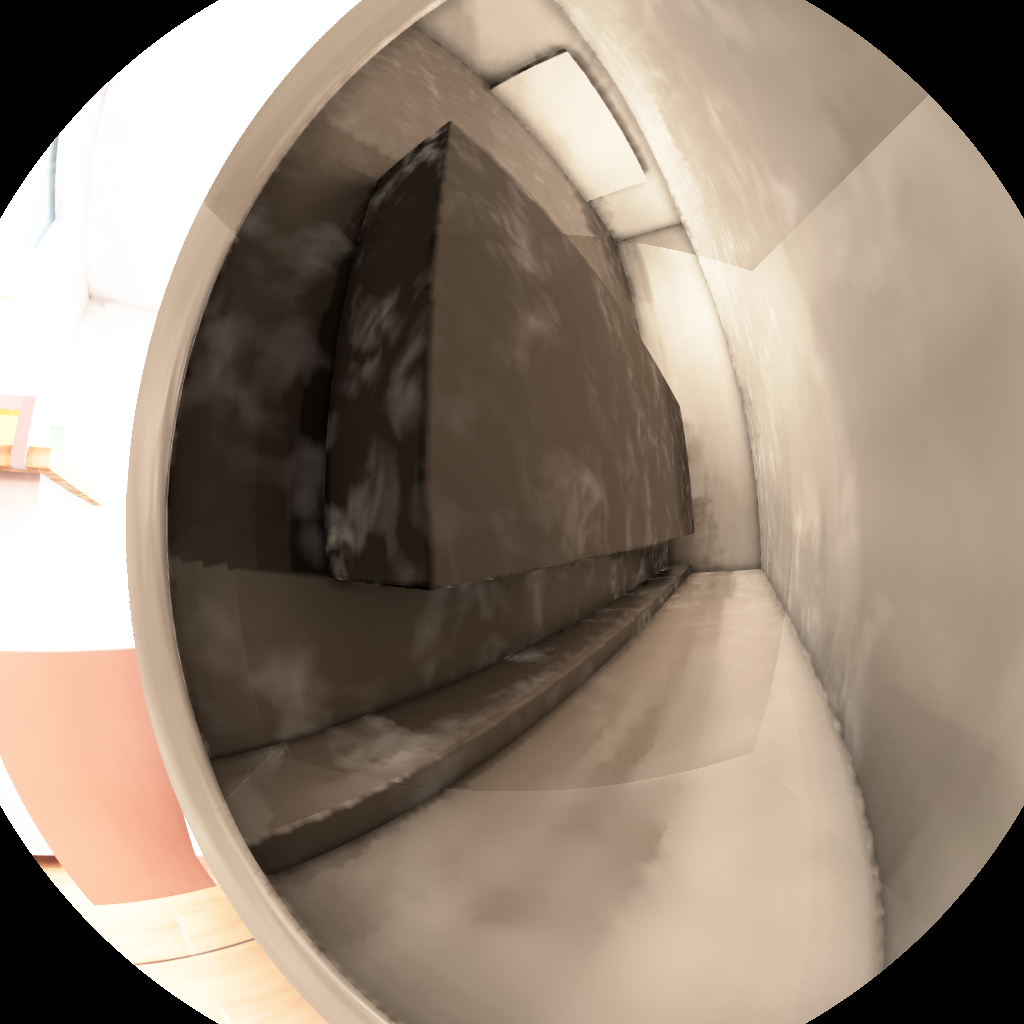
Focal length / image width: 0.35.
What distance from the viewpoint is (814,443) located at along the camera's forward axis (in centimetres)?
18.1

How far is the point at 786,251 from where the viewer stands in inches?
4.72

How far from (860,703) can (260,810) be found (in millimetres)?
249

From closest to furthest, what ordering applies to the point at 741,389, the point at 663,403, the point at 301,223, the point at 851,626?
the point at 851,626
the point at 301,223
the point at 663,403
the point at 741,389

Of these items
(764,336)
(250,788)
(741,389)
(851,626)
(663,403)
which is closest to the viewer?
(250,788)

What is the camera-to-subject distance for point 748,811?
0.082 metres

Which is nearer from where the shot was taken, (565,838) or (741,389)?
(565,838)

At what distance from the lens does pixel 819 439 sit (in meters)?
0.168

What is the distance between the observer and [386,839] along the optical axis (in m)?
0.089

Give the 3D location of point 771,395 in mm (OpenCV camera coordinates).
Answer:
(298, -134, 318)

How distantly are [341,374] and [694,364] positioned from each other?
2.991ft

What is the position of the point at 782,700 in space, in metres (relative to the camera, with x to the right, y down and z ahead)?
(0.172, 0.120, 0.157)

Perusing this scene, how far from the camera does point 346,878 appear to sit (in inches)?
2.54

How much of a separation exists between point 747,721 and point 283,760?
0.241 metres

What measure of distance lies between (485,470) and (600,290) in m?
0.307

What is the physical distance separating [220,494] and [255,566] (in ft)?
0.117

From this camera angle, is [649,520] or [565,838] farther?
[649,520]

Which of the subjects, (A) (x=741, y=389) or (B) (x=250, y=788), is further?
(A) (x=741, y=389)

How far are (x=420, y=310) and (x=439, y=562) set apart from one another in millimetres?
99

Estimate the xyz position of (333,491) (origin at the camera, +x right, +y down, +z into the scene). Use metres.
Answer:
(-0.086, -0.010, 0.156)

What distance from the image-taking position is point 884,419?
76 mm

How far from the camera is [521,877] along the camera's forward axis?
7.4 cm

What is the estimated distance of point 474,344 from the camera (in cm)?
14.3
